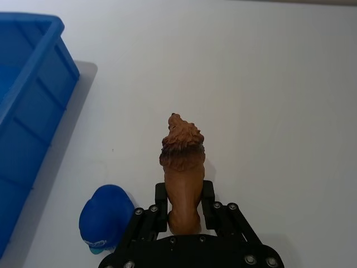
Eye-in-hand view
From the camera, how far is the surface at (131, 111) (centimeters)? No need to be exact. 25 cm
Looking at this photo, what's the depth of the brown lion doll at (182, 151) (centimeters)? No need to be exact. 15 cm
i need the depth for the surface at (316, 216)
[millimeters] 192 mm
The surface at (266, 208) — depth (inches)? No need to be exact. 8 in
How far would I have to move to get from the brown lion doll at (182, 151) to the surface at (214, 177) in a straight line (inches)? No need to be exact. 3 in
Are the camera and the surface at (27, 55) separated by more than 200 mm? yes
